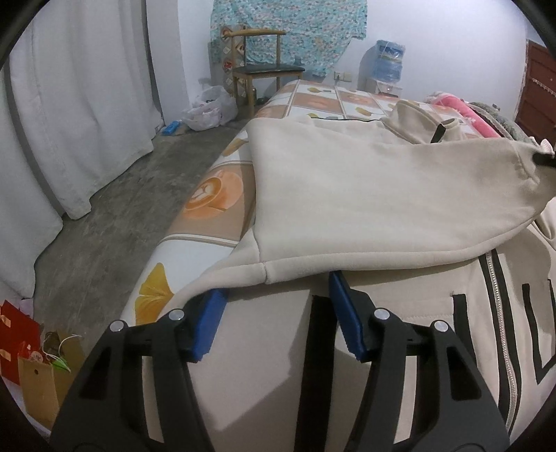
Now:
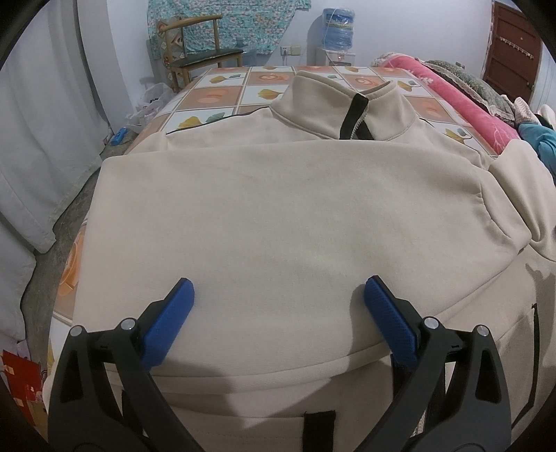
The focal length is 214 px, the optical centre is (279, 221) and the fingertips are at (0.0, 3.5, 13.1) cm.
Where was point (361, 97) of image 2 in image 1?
[442, 126]
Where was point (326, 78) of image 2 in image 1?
[422, 111]
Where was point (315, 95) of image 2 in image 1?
[414, 119]
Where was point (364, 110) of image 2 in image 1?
[442, 136]
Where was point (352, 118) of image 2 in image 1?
[436, 139]
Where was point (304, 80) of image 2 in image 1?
[407, 109]
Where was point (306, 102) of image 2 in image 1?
[409, 123]
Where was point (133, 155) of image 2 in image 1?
[289, 123]
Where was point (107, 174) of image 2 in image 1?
[267, 128]
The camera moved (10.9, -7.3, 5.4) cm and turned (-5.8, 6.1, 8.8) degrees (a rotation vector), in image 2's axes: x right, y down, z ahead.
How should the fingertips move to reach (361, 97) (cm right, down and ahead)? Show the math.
Match in image 1: (442, 126)
Lens distortion: too large to triangulate
Estimated depth ≈ 17.3 cm
Right of the camera ≈ 8.1 cm
Down from the camera ≈ -12.2 cm
Offset = (right, down, depth) − fingertips = (8.1, -12.2, 17.3) − (0.0, 3.5, 13.1) = (8.1, -15.7, 4.2) cm
Between the fingers? no
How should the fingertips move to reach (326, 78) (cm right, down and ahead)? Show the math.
Match in image 1: (422, 111)
Lens distortion: too large to triangulate
Estimated depth ≈ 17.8 cm
Right of the camera ≈ 4.8 cm
Down from the camera ≈ -14.5 cm
Offset = (right, down, depth) − fingertips = (4.8, -14.5, 17.8) − (0.0, 3.5, 13.1) = (4.8, -18.0, 4.7) cm
Between the fingers? no
